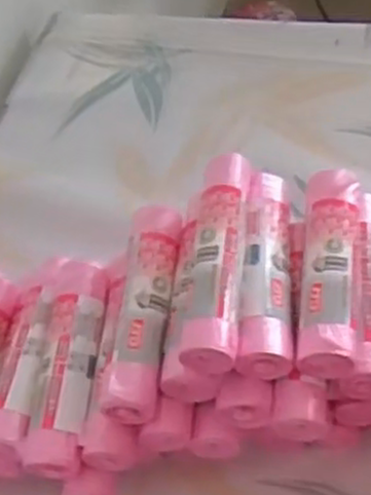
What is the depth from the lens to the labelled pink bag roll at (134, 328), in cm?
43.2
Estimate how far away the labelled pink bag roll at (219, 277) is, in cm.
41.6
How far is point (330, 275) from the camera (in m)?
0.415
